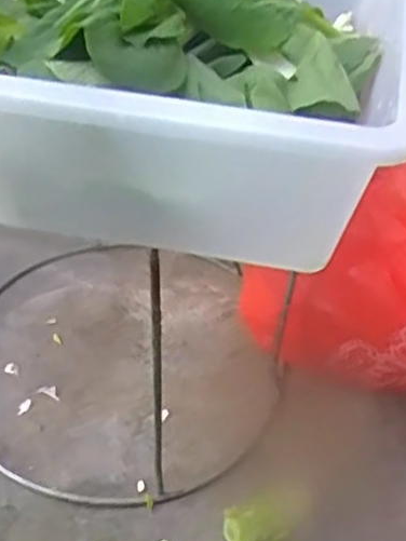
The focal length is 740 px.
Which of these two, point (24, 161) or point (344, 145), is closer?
point (344, 145)

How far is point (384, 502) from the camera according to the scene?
0.658m

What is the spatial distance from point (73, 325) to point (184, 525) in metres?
0.254

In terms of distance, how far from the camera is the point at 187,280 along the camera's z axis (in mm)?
836

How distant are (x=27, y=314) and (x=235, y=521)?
326 mm

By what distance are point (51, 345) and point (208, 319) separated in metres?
0.173

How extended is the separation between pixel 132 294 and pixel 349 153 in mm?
480

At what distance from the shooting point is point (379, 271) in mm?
590

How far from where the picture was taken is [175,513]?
2.108 ft

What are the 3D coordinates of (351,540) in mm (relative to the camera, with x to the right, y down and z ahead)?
(129, 234, 627)

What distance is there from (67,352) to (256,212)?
1.364ft

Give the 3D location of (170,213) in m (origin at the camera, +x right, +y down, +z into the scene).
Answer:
(-0.019, -0.032, 0.421)

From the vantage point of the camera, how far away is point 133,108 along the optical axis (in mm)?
362

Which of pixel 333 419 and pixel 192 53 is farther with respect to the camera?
pixel 333 419

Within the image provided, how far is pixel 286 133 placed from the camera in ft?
1.171

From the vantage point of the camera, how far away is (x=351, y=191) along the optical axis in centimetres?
38.2

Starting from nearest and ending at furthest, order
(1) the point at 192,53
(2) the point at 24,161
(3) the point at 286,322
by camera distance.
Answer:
(2) the point at 24,161
(1) the point at 192,53
(3) the point at 286,322

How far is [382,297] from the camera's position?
2.003 ft

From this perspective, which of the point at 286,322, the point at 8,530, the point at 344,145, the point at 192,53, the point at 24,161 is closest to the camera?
the point at 344,145

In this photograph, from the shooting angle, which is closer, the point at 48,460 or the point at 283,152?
the point at 283,152

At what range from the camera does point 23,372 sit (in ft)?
2.414

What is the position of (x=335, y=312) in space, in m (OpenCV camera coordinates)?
(0.117, 0.038, 0.655)

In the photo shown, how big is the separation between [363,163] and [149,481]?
1.315 feet
